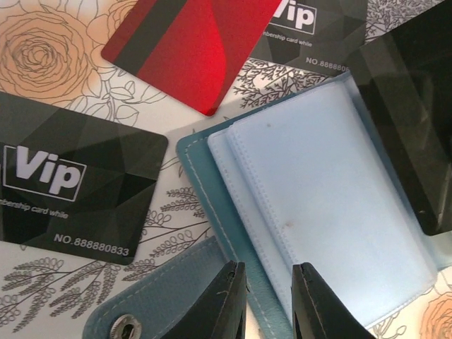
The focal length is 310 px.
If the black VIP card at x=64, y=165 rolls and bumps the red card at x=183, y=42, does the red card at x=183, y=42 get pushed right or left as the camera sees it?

right

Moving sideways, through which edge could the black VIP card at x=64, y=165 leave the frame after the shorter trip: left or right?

left

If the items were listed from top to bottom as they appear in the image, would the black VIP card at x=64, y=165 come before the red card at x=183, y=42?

no

